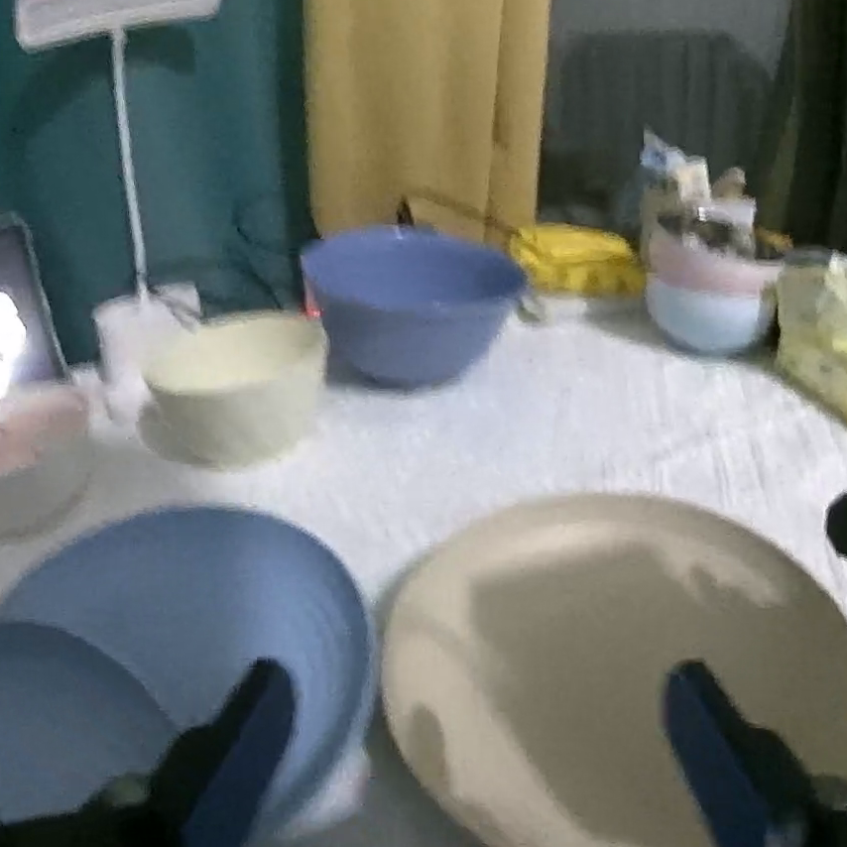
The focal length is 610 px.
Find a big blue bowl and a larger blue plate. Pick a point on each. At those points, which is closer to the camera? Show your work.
Big blue bowl: at (437, 314), depth ≈ 36.0 cm
Larger blue plate: at (183, 596), depth ≈ 26.5 cm
Compare the depths: 26.5 < 36.0
Closer: larger blue plate
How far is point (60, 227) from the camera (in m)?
0.38
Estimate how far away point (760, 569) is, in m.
0.27
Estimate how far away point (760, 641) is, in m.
0.25
